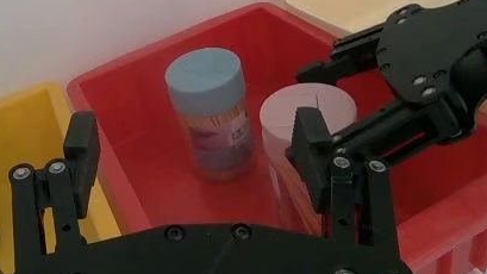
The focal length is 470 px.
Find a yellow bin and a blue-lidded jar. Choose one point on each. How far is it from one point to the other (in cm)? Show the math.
Yellow bin: pixel (20, 128), depth ≈ 35.9 cm
Blue-lidded jar: pixel (205, 78), depth ≈ 29.9 cm
Gap across the image ≈ 14.4 cm
Depth gap = 35.9 - 29.9 = 6.0 cm
Straight-line distance = √(gap across the image² + depth gap²) = √(14.4² + 6.0²) = 15.6 cm
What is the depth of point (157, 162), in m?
0.365
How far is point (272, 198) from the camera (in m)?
0.312
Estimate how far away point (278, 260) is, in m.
0.112
